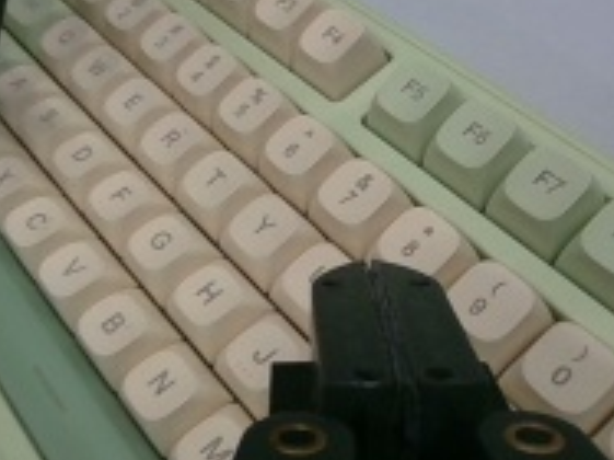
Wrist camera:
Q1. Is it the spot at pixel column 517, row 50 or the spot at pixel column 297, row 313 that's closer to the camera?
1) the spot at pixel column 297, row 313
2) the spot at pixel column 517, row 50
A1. 1) the spot at pixel column 297, row 313

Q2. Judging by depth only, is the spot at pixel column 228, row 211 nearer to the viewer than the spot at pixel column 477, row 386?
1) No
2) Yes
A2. 1) No

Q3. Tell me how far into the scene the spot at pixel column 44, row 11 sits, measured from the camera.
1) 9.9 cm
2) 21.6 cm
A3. 2) 21.6 cm

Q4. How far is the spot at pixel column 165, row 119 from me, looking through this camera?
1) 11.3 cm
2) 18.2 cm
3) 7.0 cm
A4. 2) 18.2 cm

